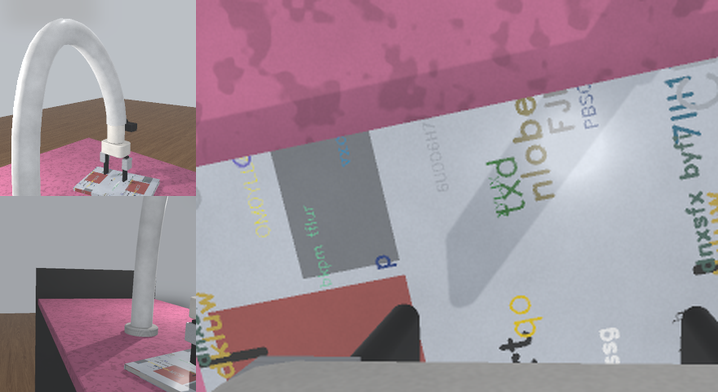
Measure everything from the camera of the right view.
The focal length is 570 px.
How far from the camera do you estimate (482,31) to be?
0.492 feet

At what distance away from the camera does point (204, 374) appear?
6.61 inches

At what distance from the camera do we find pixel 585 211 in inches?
5.58

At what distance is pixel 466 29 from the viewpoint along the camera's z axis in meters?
0.151

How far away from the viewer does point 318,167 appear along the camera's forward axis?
15.3cm

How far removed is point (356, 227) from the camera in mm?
154
